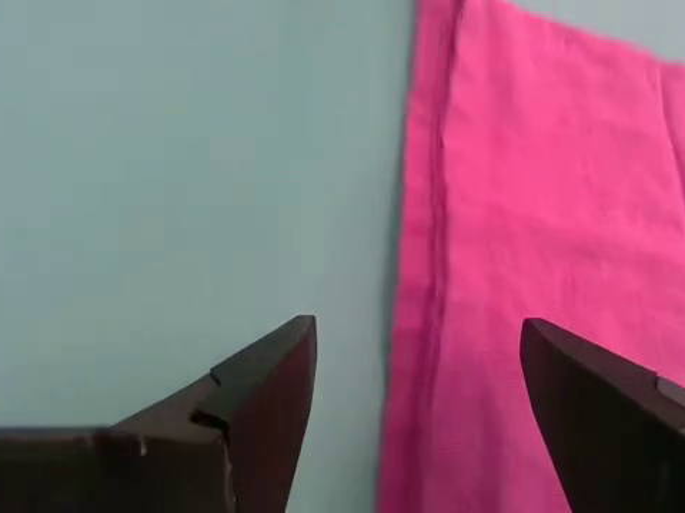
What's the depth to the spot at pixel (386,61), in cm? 21.0
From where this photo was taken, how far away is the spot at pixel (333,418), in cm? 13.6
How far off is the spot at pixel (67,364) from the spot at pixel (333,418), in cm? 7.4
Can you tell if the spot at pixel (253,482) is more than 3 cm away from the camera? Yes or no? yes
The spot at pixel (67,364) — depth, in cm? 12.9
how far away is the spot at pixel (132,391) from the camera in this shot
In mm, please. 129
